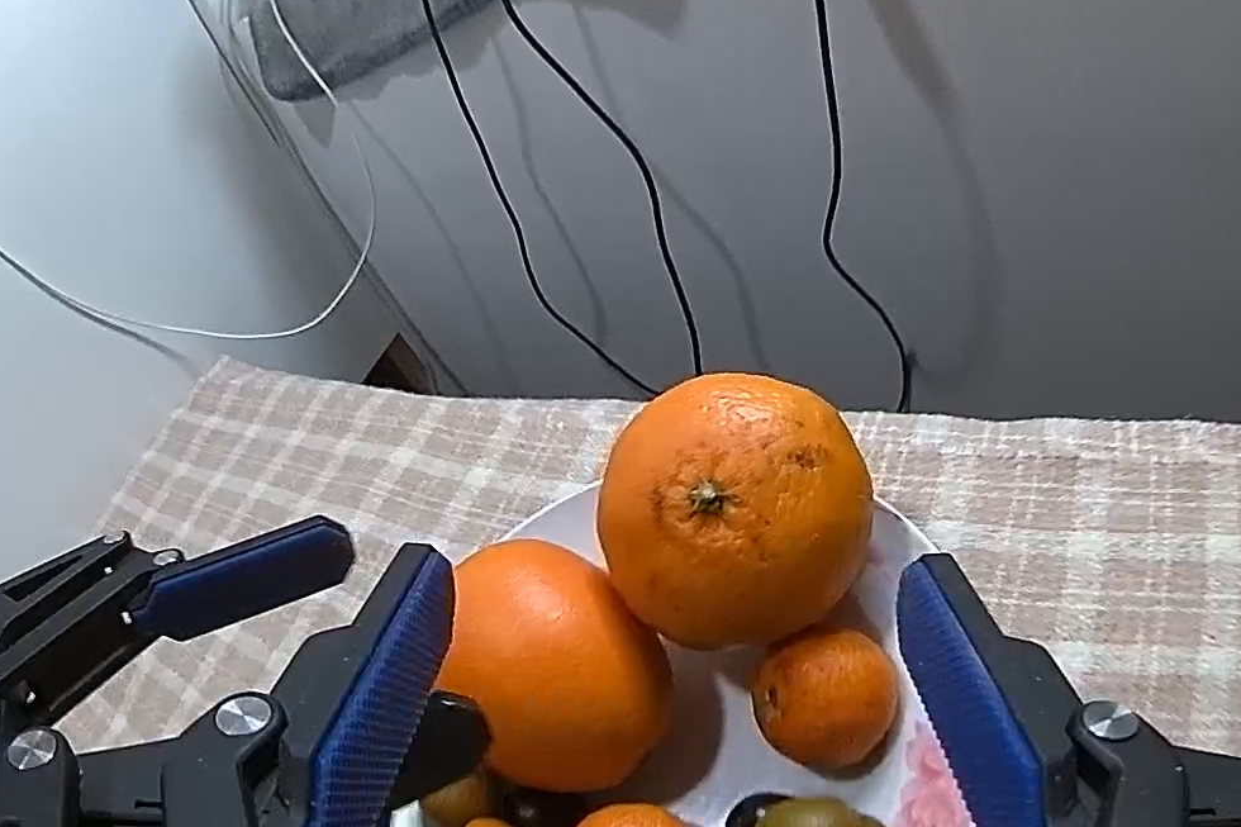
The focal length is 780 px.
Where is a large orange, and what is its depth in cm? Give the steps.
Location: (737, 495)
Edges: (598, 511), (871, 511)
Apparent span = 871 - 598 = 273 px
Actual span ≈ 6.8 cm
Distance from the camera = focal length × actual span / apparent span = 780 × 6.8 / 273 = 19.4 cm
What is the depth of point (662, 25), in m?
0.39
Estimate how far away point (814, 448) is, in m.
0.18
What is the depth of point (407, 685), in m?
0.09
